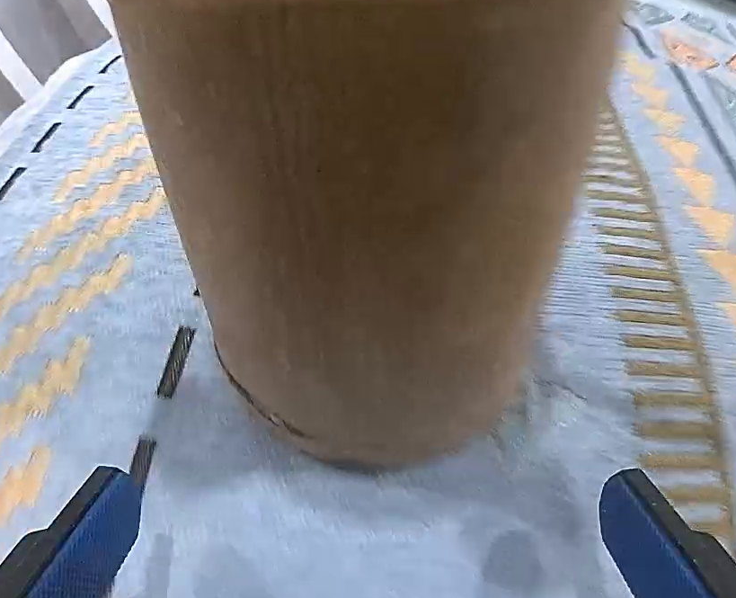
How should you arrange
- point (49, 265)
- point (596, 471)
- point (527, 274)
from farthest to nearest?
point (49, 265), point (596, 471), point (527, 274)

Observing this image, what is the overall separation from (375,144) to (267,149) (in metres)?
0.015

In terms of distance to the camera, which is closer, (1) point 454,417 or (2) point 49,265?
(1) point 454,417

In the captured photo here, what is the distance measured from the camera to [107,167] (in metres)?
0.226

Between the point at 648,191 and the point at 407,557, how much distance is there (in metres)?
0.176

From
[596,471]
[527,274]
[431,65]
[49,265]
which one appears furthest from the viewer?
[49,265]

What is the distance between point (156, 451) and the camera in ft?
0.462

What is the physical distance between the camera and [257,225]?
8.3 centimetres

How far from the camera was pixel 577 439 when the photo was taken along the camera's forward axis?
0.142 metres

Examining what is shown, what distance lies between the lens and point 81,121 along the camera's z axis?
0.840 feet

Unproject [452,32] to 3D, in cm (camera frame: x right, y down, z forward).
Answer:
(1.0, -3.2, 6.0)

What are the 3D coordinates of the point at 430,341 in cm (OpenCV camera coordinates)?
(1.2, 0.8, 10.1)

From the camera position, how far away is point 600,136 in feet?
0.770

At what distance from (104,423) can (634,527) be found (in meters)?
0.141

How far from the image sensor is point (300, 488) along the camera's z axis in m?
0.135

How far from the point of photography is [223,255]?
0.304ft

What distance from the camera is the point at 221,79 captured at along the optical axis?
0.065 meters

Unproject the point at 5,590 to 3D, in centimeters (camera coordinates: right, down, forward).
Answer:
(-5.6, 4.4, 6.3)

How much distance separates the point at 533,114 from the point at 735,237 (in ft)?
0.578

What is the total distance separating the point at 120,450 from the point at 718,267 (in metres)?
0.215

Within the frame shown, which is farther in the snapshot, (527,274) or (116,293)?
(116,293)

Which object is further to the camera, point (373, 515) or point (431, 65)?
point (373, 515)

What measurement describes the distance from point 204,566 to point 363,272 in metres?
0.087
